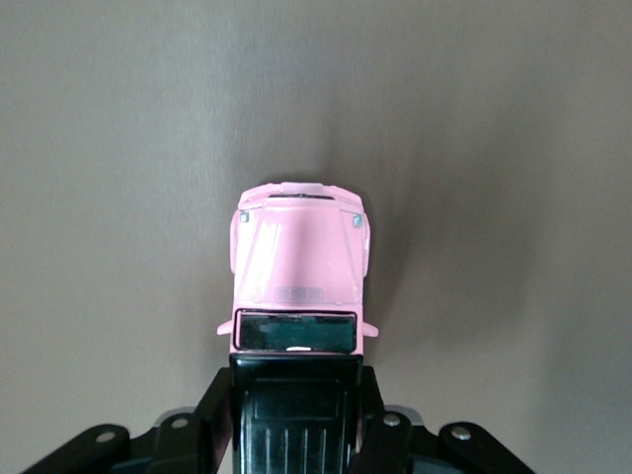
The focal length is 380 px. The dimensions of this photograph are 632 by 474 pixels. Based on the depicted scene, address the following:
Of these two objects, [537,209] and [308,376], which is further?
[537,209]

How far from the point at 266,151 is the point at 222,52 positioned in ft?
0.131

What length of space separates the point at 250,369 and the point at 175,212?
0.075m

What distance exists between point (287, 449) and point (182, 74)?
0.142 metres

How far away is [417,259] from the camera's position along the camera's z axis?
0.166 m

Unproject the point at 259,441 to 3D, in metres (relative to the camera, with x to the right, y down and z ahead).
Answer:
(-0.020, 0.067, 0.127)

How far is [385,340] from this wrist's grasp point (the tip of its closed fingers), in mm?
46

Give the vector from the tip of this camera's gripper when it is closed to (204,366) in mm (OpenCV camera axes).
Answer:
(-43, -4, 13)

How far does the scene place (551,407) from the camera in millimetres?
187

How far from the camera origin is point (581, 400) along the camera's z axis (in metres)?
0.186

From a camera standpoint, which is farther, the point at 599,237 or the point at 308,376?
the point at 599,237

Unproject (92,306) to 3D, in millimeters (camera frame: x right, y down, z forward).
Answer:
(-101, 29, 169)

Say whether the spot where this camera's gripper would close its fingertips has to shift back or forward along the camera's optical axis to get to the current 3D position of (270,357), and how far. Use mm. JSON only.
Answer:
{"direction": "back", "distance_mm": 40}

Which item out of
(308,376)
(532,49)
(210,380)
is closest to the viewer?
(308,376)

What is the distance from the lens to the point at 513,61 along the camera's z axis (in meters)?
0.148

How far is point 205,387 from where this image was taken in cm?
18.0

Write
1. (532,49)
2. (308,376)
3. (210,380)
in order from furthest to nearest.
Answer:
(210,380)
(532,49)
(308,376)

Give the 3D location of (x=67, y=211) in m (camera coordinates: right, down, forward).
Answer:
(-0.105, -0.012, 0.158)

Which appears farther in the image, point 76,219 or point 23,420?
point 23,420

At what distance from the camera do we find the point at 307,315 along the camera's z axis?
0.430ft

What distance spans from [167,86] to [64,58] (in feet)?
0.128

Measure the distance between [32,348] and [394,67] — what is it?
0.199 metres

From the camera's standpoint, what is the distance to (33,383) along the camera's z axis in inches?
6.98

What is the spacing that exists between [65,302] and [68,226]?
35mm

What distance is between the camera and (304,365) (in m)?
0.125

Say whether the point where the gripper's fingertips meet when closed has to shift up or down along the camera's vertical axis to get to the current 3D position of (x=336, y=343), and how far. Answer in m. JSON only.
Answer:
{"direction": "up", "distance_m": 0.028}

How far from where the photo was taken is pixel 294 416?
127 millimetres
